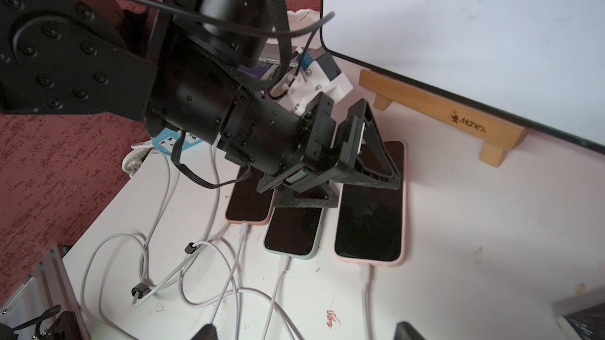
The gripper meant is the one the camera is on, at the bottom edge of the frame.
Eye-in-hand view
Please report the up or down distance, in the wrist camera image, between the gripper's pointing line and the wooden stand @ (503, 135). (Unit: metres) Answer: up 0.041 m
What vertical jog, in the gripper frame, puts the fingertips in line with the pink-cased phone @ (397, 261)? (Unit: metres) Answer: down 0.072 m
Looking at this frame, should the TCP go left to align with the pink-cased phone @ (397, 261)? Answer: no
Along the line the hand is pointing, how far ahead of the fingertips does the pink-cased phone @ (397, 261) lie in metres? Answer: 0.131 m
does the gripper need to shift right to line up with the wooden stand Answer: yes
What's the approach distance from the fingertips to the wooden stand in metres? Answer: 0.150 m
